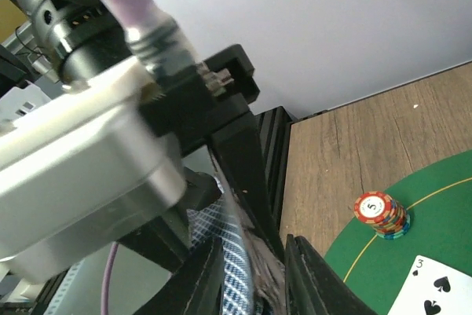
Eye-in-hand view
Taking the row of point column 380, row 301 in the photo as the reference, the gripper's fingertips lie above it.
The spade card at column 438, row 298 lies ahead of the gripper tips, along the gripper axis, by 11.6cm.
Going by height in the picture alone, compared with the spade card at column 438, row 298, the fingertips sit higher.
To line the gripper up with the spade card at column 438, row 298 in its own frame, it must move 16.7cm down.
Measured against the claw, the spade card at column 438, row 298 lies right.
